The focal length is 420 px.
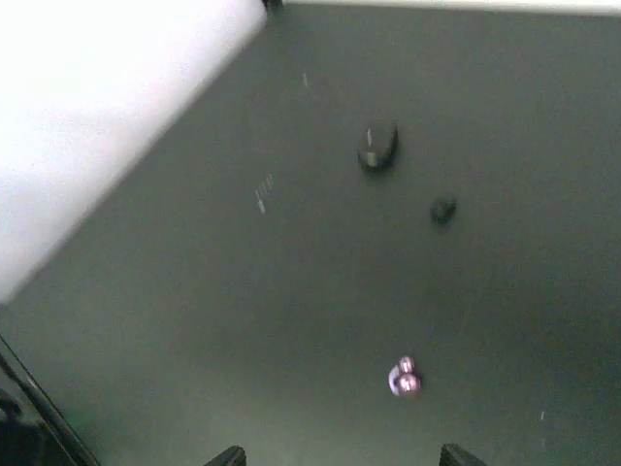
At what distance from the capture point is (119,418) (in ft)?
1.408

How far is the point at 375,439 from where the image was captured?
1.082 ft

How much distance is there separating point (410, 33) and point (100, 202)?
20.54 inches

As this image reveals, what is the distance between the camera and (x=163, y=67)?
70.9 centimetres

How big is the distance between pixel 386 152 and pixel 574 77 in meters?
0.223

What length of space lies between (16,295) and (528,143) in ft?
2.247

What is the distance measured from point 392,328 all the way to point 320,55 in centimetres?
45.2

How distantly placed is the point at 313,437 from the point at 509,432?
6.06 inches

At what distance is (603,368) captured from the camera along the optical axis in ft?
0.971

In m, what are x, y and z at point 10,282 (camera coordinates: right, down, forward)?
(-0.449, 0.075, 0.647)

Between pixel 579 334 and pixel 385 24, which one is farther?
pixel 385 24

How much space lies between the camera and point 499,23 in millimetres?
536

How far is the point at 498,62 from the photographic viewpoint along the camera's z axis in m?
0.499

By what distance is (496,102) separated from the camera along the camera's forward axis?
0.467 m

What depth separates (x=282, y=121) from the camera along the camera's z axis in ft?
1.936

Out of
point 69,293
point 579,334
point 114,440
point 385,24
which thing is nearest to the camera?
point 579,334

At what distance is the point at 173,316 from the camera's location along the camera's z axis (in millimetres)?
475

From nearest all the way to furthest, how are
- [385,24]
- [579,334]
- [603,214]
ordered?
1. [579,334]
2. [603,214]
3. [385,24]

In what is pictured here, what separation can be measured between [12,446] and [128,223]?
0.290 m

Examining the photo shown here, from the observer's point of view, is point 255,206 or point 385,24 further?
point 385,24

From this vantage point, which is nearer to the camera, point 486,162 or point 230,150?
point 486,162

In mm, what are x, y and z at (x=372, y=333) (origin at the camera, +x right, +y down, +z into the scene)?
(56, 91, 378)

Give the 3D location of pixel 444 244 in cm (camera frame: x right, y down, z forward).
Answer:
(13.0, 1.1, 39.7)
